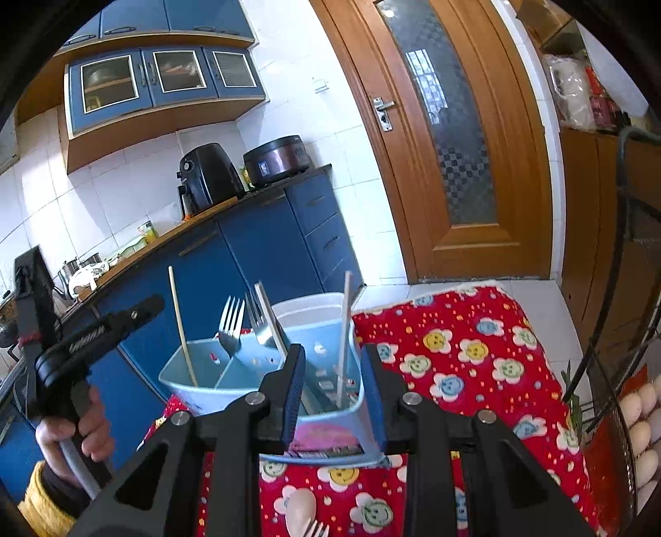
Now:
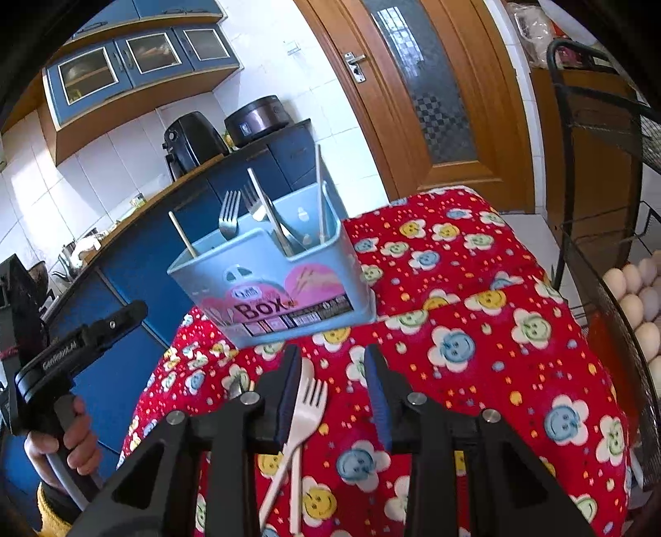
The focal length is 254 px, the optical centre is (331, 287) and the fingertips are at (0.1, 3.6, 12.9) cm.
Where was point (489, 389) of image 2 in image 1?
out of view
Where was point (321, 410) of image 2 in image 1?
out of view
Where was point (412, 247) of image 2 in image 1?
[435, 366]
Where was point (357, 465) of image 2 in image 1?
out of view
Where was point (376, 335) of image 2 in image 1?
[385, 485]
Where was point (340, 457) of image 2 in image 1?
out of view
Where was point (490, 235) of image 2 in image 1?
[521, 363]
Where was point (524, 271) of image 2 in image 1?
[548, 413]
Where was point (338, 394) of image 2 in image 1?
[339, 534]
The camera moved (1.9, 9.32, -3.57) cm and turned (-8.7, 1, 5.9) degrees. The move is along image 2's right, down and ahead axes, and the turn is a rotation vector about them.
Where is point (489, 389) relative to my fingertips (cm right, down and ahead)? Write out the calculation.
In image 1: out of view, so can't triangulate
Depth by eye ≈ 14.5 cm
Right of the camera ≈ 11.3 cm
Down from the camera ≈ 7.3 cm
From the fingertips = (right, down, depth) - fingertips = (11.3, 7.3, 14.5) - (0.1, 3.6, 12.9) = (11.2, 3.7, 1.6) cm
Is that point where the fingertips would close? no
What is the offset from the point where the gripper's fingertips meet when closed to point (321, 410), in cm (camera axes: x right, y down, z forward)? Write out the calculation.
In image 1: out of view, so can't triangulate
Depth by eye ≈ 19.1 cm
Right of the camera ≈ -0.8 cm
Down from the camera ≈ 10.2 cm
From the fingertips = (right, down, depth) - fingertips = (-0.8, 10.2, 19.1) - (0.1, 3.6, 12.9) = (-0.9, 6.6, 6.2) cm
Is that point where the fingertips would close? no
